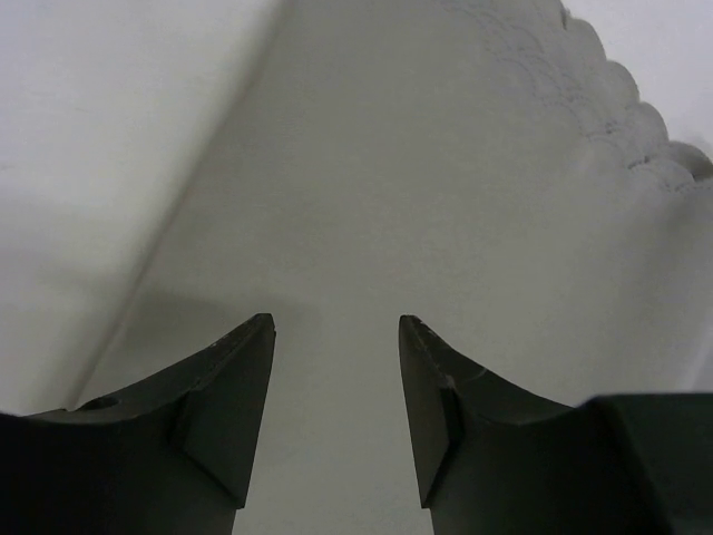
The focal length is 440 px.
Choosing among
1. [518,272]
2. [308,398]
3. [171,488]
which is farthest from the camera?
[518,272]

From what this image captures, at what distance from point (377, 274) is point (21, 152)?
0.503ft

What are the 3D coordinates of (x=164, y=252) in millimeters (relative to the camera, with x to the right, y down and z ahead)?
(-81, -9, 180)

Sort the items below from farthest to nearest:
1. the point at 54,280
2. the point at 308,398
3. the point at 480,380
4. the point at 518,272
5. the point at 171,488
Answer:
the point at 518,272 > the point at 308,398 > the point at 54,280 > the point at 480,380 > the point at 171,488

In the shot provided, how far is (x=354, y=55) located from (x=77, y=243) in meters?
0.14

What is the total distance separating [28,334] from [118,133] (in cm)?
8.6

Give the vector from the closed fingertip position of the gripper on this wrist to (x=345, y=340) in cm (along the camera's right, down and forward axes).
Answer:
(-0.1, 1.6, 6.0)

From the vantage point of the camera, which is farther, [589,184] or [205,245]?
[589,184]

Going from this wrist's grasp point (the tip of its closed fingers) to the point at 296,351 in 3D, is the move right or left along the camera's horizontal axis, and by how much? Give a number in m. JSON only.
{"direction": "left", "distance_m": 0.023}

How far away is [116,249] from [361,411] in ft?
0.43

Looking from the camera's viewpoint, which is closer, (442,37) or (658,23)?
(442,37)

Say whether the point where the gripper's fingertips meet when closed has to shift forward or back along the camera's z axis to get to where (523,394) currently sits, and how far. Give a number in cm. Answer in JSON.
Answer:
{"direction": "back", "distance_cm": 7.1}

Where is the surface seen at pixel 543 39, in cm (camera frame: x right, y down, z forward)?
(10.1, -12.8, 23.7)

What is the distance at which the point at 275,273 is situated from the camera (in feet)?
0.64

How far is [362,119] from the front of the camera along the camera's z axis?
0.669ft

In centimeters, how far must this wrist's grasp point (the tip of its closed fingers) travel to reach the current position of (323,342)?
6.0

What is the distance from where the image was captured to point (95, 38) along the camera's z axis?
0.555 feet

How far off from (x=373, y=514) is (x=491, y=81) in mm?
231

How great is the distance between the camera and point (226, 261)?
0.19m

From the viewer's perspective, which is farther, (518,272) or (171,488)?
(518,272)

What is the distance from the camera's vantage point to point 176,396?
77 millimetres

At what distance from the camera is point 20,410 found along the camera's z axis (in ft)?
0.55

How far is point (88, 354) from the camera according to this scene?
0.17m

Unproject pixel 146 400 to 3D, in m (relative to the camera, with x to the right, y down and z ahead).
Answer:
(-0.037, 0.022, 0.075)

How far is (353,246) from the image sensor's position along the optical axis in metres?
0.21

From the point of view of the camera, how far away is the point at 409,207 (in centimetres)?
21.5

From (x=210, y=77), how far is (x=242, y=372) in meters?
0.13
